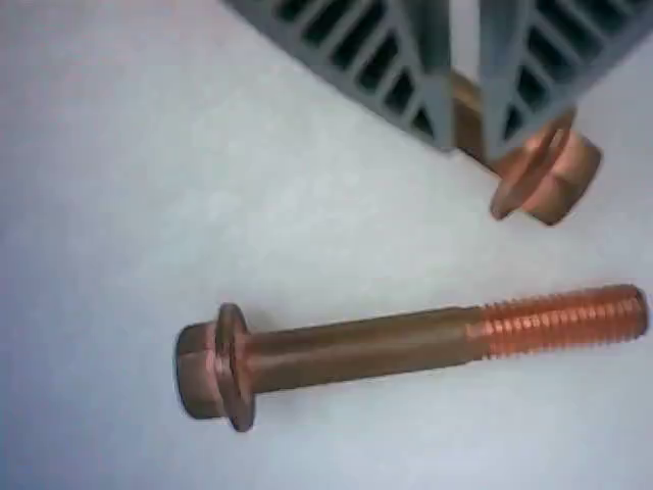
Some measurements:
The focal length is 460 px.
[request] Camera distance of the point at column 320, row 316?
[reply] The depth is 17.7 cm.
